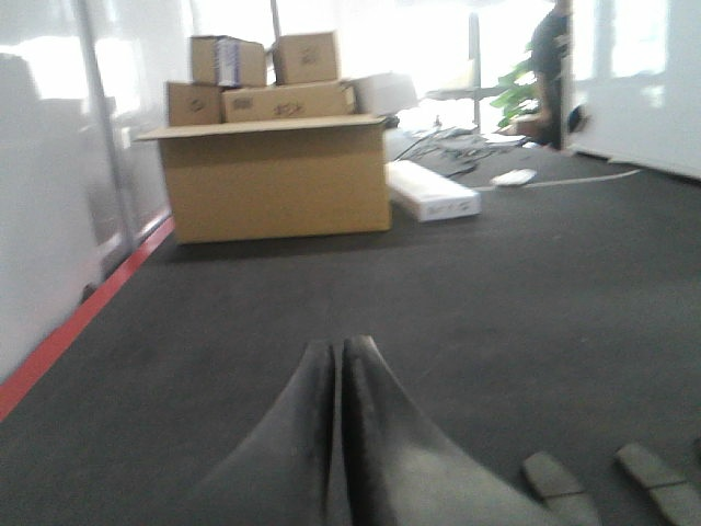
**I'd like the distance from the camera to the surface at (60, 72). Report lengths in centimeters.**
99.7 centimeters

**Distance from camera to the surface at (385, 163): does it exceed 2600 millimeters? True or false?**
False

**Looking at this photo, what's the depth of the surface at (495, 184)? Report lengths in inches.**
59.4 inches

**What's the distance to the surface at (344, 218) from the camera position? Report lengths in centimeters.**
114.4 centimeters

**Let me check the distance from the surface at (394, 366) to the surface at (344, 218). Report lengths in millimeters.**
564 millimeters

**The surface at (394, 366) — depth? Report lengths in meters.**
0.614 meters

